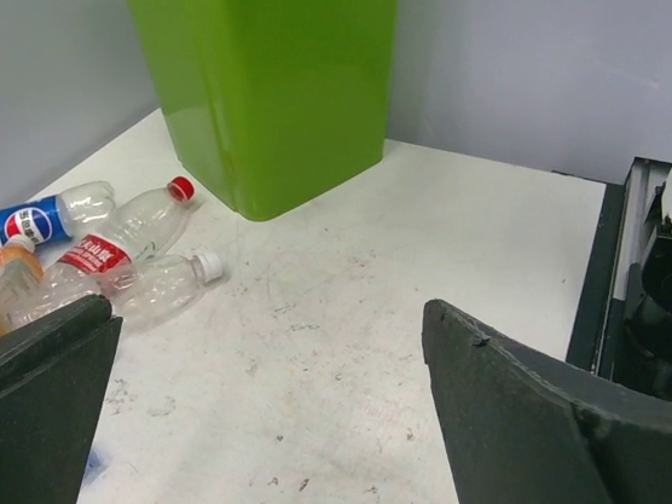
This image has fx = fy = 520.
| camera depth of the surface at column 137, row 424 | 44.9 centimeters. |
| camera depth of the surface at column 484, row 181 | 70.0 centimeters. |
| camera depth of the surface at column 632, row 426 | 6.7 centimeters. |
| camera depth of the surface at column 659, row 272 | 41.9 centimeters. |
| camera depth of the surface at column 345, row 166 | 69.3 centimeters. |
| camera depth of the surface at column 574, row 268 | 58.1 centimeters. |
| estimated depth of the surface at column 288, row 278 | 57.8 centimeters. |
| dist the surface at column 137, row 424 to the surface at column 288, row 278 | 21.7 centimeters. |
